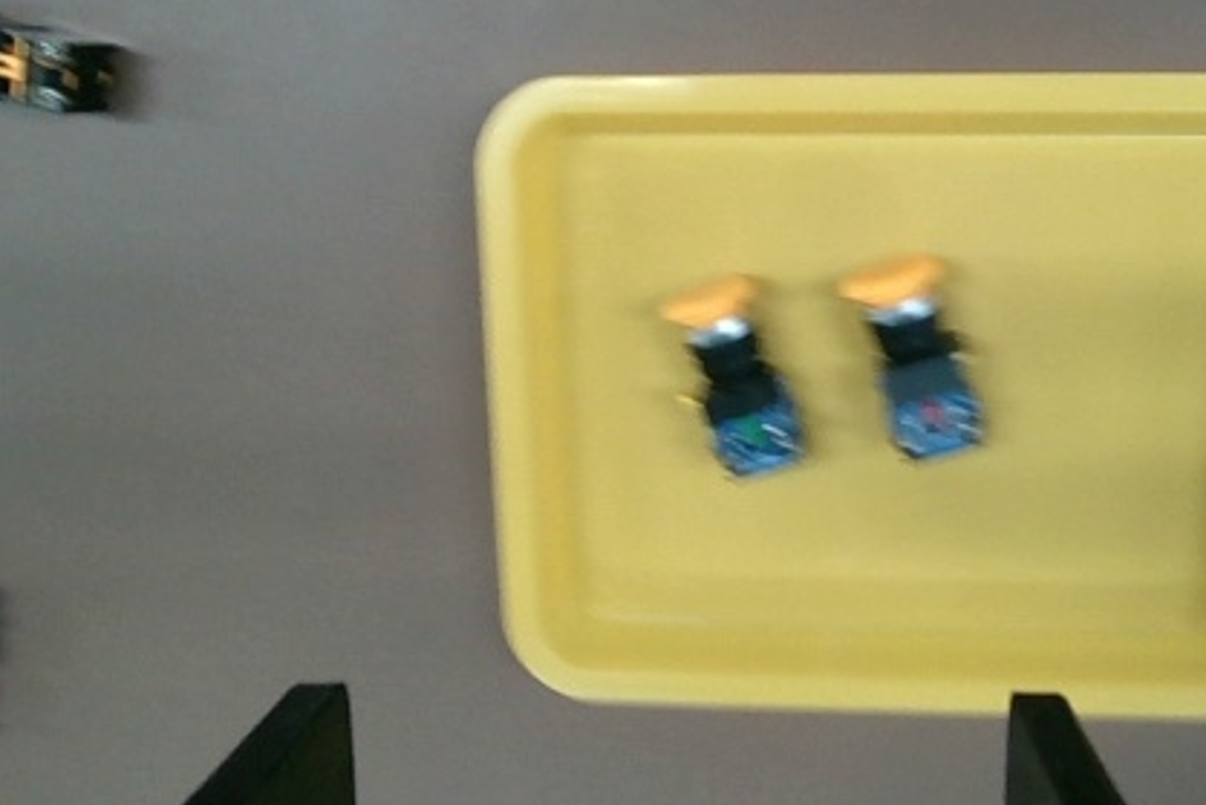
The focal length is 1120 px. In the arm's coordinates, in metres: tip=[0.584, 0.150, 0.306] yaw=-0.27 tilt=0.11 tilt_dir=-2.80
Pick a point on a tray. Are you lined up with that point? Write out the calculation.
Tray: pixel (1193, 486)
Going straight down, the gripper lands at: (797, 323)
Offset right in the picture ≈ 0.166 m
Offset up in the picture ≈ -0.071 m
Picture right, in the arm's axes = (cos(yaw), sin(yaw)) = (cos(-0.27), sin(-0.27)) = (0.964, -0.267)
Picture up, in the arm's axes = (-sin(yaw), cos(yaw)) = (0.267, 0.964)
Move = offset right * picture right + offset up * picture up = 0.166 * (0.964, -0.267) + (-0.071) * (0.267, 0.964) = (0.141, -0.113) m
Target = tip + move = (0.584, 0.150) + (0.141, -0.113) = (0.725, 0.037) m
Length of the move = sqrt(0.141^2 + (-0.113)^2) = 0.181 m
Lined up (within 0.02 m)? 0.181 >= 0.02, so no
